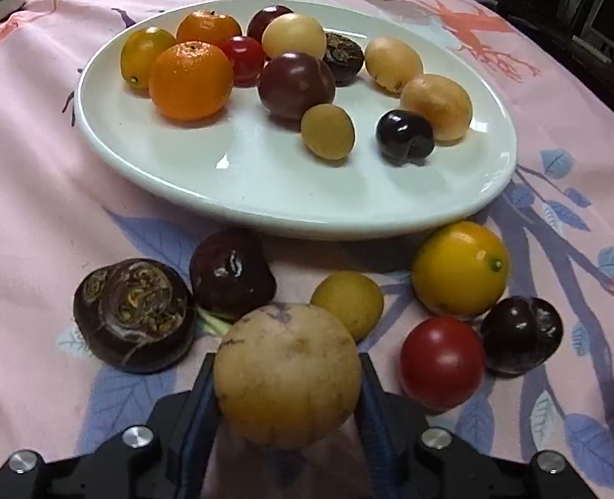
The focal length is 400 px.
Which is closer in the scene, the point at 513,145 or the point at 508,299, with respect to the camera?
the point at 508,299

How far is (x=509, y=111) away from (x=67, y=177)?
0.312 metres

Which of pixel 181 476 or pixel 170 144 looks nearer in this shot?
pixel 181 476

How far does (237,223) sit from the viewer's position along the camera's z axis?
5.42 inches

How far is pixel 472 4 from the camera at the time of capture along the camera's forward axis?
1.503 ft

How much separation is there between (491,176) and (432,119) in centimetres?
5.3

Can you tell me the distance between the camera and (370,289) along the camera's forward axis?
0.447 ft

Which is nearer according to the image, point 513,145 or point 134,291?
point 134,291

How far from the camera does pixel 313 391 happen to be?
0.092m

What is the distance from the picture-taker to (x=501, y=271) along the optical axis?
0.134 meters

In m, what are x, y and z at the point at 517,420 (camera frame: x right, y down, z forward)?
(0.085, 0.067, 0.131)

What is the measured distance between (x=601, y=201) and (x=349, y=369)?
257 mm

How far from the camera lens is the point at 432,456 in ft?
0.235

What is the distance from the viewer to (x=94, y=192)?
167 mm

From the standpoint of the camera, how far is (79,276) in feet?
0.469

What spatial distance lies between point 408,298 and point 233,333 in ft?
0.278

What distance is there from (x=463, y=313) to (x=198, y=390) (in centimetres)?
9.7

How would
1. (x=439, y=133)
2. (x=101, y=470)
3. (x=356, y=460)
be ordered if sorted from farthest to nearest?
(x=439, y=133), (x=356, y=460), (x=101, y=470)

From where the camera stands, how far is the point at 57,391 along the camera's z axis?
11.2cm

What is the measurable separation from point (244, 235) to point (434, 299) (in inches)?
2.88

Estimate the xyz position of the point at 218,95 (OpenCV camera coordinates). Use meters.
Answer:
(-0.045, -0.081, 0.192)

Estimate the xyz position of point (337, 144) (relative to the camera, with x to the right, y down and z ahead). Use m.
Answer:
(0.015, -0.050, 0.185)

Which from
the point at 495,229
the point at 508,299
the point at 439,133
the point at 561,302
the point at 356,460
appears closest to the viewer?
the point at 356,460
